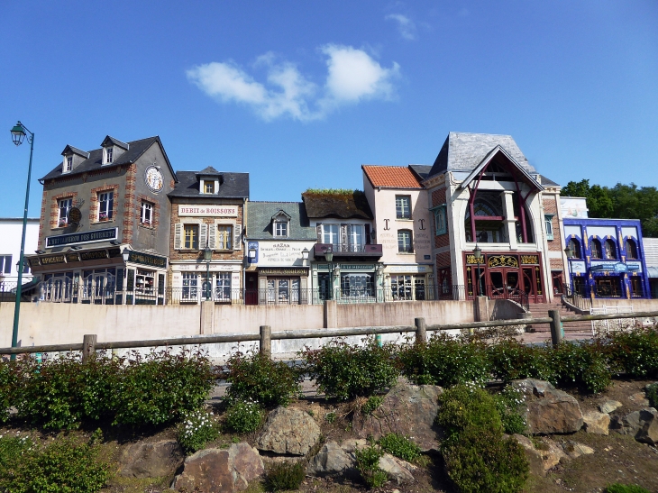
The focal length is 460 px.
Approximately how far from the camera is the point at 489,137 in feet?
114

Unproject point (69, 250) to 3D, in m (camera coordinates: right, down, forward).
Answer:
(-14.79, 0.21, 26.53)

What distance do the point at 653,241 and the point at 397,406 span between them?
4338 cm

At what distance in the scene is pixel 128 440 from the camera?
8320 mm

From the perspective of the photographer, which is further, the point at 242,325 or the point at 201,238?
the point at 201,238

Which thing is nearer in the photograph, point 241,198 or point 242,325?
point 242,325

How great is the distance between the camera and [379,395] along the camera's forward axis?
9.30 metres

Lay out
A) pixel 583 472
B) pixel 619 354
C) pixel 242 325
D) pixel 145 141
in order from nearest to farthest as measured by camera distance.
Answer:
pixel 583 472
pixel 619 354
pixel 242 325
pixel 145 141

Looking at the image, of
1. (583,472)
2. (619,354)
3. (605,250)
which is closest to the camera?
(583,472)

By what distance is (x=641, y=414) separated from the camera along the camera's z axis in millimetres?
9258

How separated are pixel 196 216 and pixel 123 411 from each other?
2233 centimetres

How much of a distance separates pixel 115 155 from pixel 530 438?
2671cm

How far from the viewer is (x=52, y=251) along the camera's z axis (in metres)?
27.2

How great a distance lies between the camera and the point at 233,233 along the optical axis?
1160 inches

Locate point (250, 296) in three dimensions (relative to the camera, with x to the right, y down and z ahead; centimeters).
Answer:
(-494, 316, 2912)

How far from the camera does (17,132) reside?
1639 cm

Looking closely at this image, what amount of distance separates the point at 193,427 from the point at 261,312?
13663mm

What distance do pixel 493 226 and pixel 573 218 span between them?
8940mm

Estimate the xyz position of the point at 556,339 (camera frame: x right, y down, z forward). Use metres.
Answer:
(5.48, 2.23, 11.18)

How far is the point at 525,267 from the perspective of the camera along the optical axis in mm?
30188

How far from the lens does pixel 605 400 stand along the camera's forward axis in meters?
9.81

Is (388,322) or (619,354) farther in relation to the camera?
(388,322)

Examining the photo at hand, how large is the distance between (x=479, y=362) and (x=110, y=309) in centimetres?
1571
